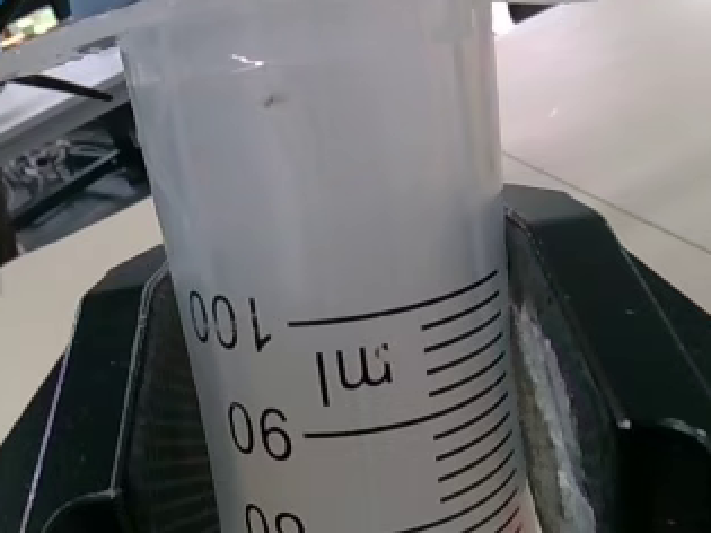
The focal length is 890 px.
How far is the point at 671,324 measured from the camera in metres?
0.07

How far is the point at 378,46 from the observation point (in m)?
0.07

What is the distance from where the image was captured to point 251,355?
0.08m

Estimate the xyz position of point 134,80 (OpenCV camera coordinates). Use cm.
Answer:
(-1.9, -1.6, 7.6)

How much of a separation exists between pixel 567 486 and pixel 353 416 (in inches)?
0.71

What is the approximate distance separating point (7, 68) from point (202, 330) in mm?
33

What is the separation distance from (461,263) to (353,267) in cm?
1.0

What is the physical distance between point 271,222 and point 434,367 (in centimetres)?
1.9

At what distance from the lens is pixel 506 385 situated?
8.5 centimetres

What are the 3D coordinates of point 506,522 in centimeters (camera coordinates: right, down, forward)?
(1.4, 2.4, 8.9)

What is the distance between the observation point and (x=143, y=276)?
82 millimetres

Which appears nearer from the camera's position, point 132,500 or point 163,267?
point 132,500

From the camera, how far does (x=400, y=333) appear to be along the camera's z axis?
76 millimetres

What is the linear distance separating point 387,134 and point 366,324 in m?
0.02

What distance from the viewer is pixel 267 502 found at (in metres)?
0.08

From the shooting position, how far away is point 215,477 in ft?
0.27

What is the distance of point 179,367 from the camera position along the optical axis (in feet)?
0.26

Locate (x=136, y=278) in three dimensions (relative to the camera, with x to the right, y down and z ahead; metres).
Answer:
(-0.020, 0.001, 0.082)
